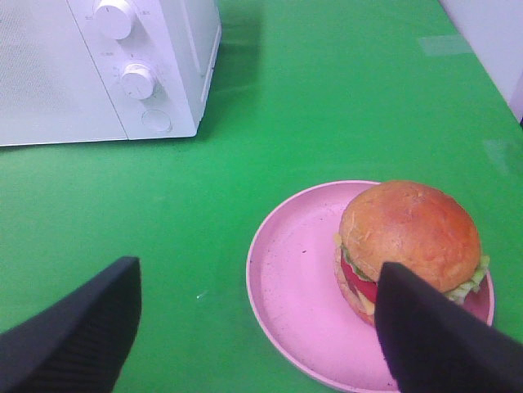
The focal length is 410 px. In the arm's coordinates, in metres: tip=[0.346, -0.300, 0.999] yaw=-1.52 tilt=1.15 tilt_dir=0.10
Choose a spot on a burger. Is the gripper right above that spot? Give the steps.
Burger: at (409, 237)
Going straight down, the gripper lands: below the picture
Offset right in the picture ~ 0.088 m
Offset up in the picture ~ 0.102 m
Picture right, in the arm's axes = (cos(yaw), sin(yaw)) = (cos(-1.52), sin(-1.52)) = (0.051, -0.999)
Picture up, in the arm's axes = (-sin(yaw), cos(yaw)) = (0.999, 0.051)
Move = offset right * picture right + offset up * picture up = 0.088 * (0.051, -0.999) + 0.102 * (0.999, 0.051) = (0.106, -0.083) m
New position = tip + move = (0.346, -0.300) + (0.106, -0.083) = (0.452, -0.383) m
Length of the move = sqrt(0.106**2 + (-0.083)**2) = 0.135 m
Lined up (within 0.02 m)? 0.135 >= 0.02, so no
